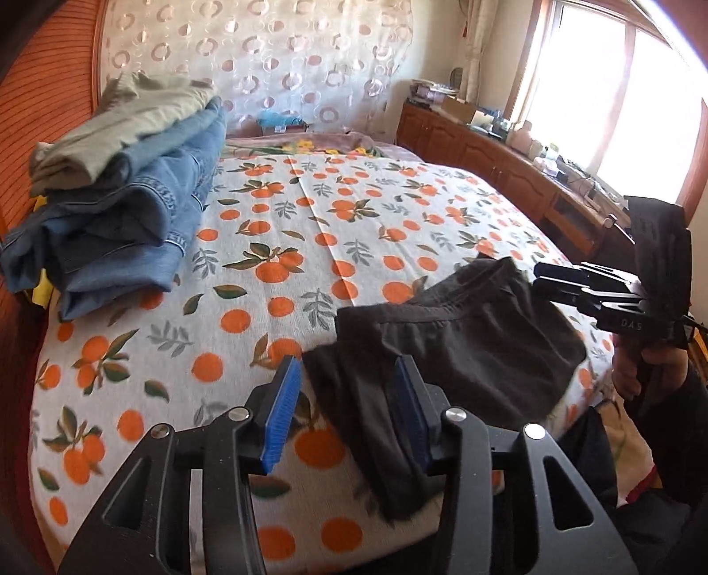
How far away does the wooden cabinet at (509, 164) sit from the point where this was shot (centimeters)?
121.8 cm
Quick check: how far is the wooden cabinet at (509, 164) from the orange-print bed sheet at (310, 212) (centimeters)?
149.9 cm
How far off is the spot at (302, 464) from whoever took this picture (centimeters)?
12.1 cm
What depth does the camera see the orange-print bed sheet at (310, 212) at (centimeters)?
27.5 cm
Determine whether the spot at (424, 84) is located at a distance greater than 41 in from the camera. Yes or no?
Yes
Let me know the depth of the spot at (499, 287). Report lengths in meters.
0.224 m
